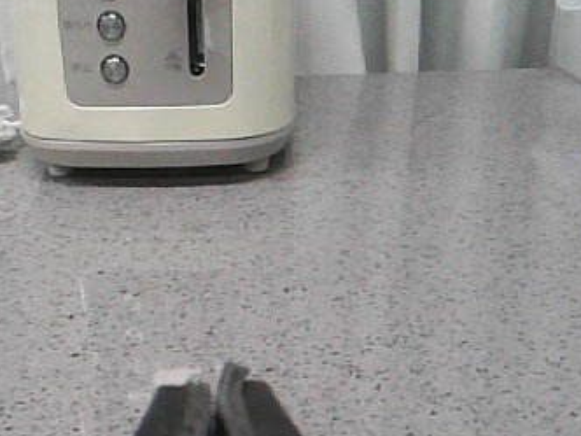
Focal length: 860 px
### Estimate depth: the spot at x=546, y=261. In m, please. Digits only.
0.362

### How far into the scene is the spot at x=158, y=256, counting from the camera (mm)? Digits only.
364

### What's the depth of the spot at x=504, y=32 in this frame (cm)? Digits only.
69.8

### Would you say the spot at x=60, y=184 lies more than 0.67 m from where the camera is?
Nope

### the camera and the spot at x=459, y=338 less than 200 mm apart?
Nope

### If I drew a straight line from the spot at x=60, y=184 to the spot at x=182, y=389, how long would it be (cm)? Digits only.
35.1

